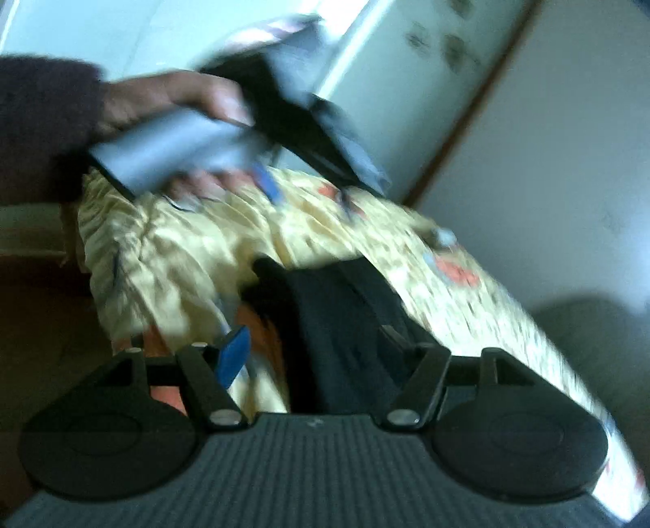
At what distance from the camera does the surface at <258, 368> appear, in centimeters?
around 16.2 centimeters
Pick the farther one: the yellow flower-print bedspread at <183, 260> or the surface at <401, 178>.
the surface at <401, 178>
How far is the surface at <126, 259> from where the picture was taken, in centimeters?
around 16.5 centimeters
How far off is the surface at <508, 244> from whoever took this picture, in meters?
around 1.061 meters
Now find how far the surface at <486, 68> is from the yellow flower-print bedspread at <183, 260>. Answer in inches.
around 57.3 inches
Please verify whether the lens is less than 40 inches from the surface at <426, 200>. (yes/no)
no
